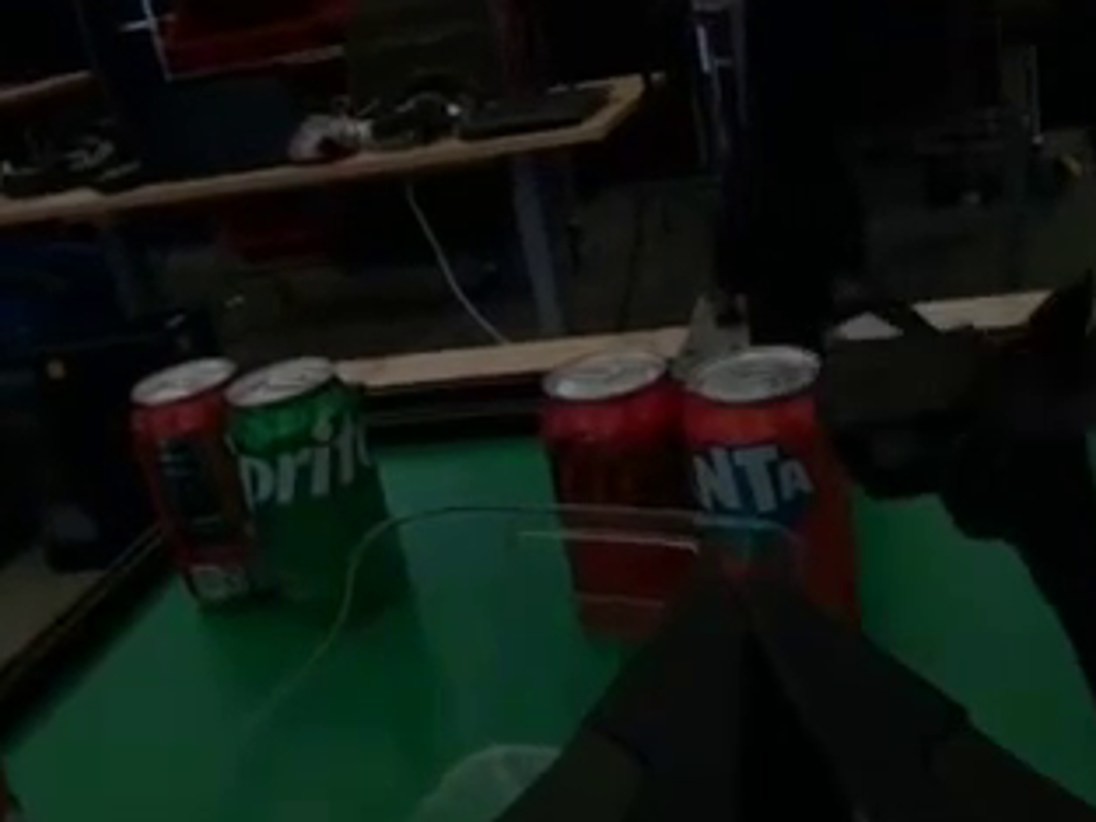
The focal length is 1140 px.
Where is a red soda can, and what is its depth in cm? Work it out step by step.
Location: (614, 390)
Edge pixels: (558, 501), (687, 488)
Size in pixels = √((687 - 558)² + (501 - 488)²) = 130 px
Actual size ≈ 5.7 cm
Distance = focal length × actual size / size in pixels = 1140 × 5.7 / 130 = 50.0 cm
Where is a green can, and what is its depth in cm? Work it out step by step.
Location: (295, 407)
Edge pixels: (278, 366), (341, 606)
Size in pixels = √((341 - 278)² + (606 - 366)²) = 248 px
Actual size ≈ 12.7 cm
Distance = focal length × actual size / size in pixels = 1140 × 12.7 / 248 = 58.4 cm
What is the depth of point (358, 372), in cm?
93.3
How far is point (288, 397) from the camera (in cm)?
54.8
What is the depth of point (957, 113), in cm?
327.4
